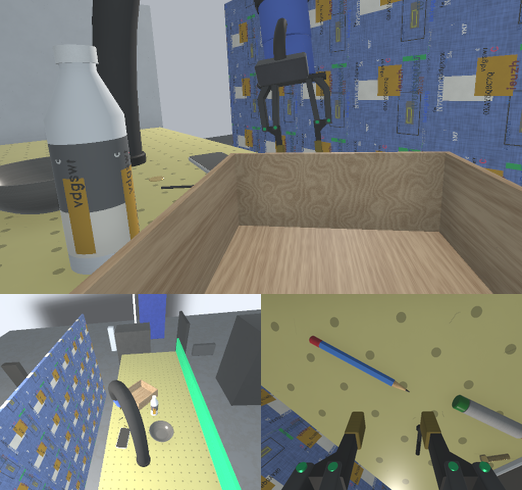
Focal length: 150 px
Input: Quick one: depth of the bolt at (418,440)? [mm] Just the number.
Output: 167
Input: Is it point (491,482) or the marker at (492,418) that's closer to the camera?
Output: point (491,482)
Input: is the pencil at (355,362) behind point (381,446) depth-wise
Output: Nope.
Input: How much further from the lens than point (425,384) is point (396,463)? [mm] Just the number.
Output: 36
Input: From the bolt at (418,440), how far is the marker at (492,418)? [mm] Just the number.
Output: 75
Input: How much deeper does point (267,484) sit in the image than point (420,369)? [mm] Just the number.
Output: 249
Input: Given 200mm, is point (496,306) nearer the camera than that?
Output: Yep.
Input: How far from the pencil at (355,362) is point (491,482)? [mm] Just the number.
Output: 132
